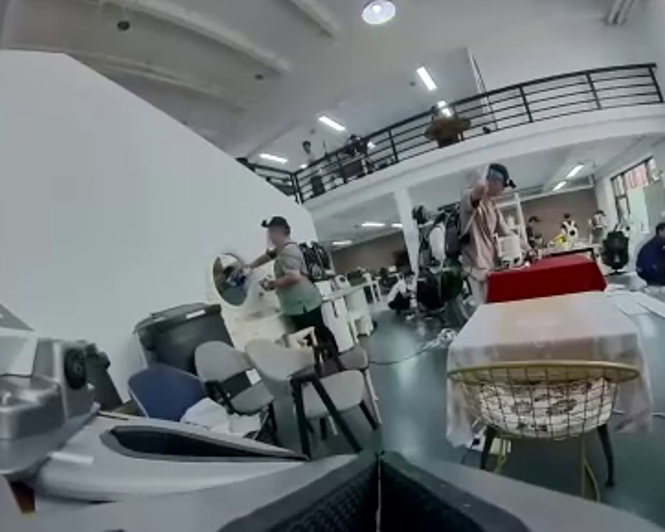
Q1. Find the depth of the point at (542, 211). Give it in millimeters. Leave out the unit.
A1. 5015

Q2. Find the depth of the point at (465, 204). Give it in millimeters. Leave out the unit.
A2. 1960

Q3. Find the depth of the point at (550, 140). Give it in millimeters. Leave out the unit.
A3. 3548

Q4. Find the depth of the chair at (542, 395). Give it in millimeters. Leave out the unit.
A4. 656

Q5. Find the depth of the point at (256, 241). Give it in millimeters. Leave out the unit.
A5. 3385

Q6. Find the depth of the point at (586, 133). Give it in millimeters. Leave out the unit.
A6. 3199

